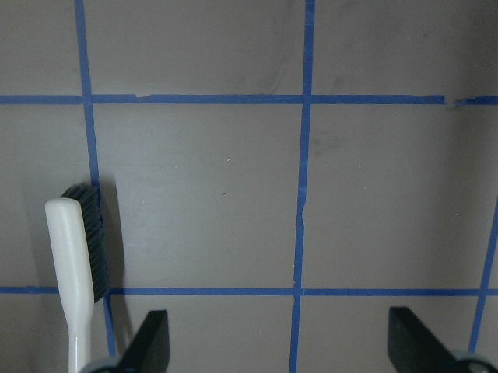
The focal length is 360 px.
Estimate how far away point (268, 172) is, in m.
0.425
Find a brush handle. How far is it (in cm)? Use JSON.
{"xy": [63, 211], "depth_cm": 37.6}
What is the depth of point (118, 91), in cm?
40.1
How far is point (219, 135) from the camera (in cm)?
41.4
